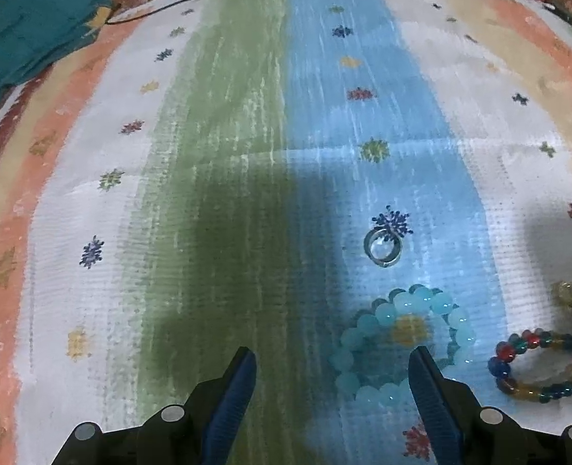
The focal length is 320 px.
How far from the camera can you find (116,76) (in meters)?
0.30

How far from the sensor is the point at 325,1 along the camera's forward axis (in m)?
0.32

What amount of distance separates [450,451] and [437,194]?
0.15 meters

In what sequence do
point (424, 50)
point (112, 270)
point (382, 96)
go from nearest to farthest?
point (112, 270), point (382, 96), point (424, 50)

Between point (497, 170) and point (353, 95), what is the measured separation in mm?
120

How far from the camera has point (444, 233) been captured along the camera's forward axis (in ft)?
0.55

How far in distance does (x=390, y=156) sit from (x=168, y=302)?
0.16 meters

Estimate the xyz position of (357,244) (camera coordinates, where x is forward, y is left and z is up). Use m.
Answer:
(0.171, -0.039, -0.006)

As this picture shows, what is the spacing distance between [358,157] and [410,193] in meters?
0.04

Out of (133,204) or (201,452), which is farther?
(133,204)

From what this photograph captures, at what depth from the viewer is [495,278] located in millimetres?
149

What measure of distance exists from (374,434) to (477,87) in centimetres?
27.8

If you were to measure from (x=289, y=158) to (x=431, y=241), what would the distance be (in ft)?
0.34

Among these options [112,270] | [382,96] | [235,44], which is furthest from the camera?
[235,44]

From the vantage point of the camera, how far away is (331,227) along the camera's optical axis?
0.18 m

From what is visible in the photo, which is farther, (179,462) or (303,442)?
(303,442)

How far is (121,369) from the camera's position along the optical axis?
14.8cm

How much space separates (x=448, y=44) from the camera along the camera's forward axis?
0.26 m

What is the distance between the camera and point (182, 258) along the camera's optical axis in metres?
0.18

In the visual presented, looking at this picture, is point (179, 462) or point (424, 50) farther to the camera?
point (424, 50)

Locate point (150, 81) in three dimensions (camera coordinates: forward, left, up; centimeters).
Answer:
(27.4, 14.0, 15.4)

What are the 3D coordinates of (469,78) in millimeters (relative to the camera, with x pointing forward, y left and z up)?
(229, -157, 147)

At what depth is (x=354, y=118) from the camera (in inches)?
8.48
